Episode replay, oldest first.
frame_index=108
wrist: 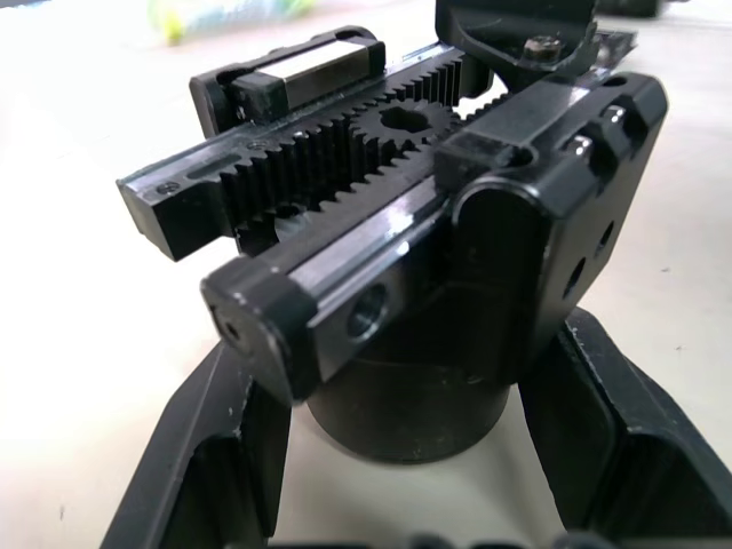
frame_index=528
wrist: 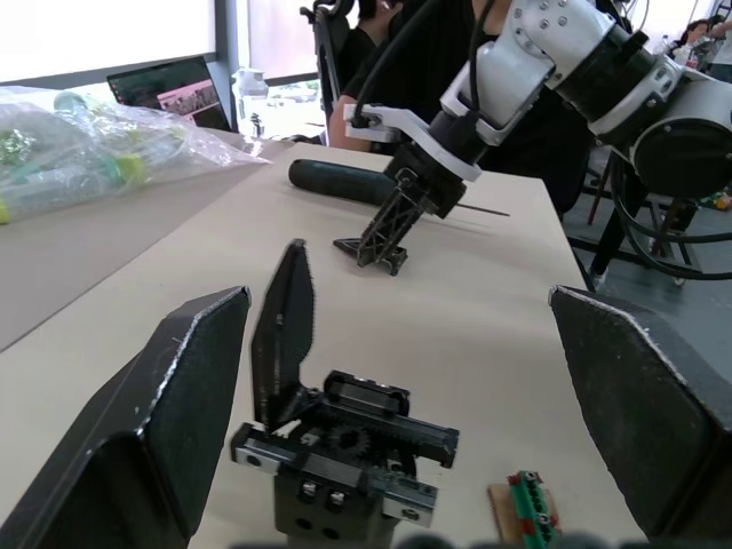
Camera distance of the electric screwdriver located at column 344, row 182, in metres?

0.536 metres.

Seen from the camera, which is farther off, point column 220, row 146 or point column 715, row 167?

Point column 220, row 146.

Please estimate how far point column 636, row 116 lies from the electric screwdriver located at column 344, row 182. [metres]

0.313 metres.

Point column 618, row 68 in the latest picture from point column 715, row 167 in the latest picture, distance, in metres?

0.088 metres.

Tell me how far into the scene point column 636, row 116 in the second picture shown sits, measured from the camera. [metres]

0.301 metres.

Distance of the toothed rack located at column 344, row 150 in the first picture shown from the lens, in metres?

0.070 metres.

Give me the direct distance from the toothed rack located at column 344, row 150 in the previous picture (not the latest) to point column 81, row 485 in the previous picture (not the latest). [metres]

0.089 metres.

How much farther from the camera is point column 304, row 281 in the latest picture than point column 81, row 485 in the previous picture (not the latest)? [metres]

0.060 metres.

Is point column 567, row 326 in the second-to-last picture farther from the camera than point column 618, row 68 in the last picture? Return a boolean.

False

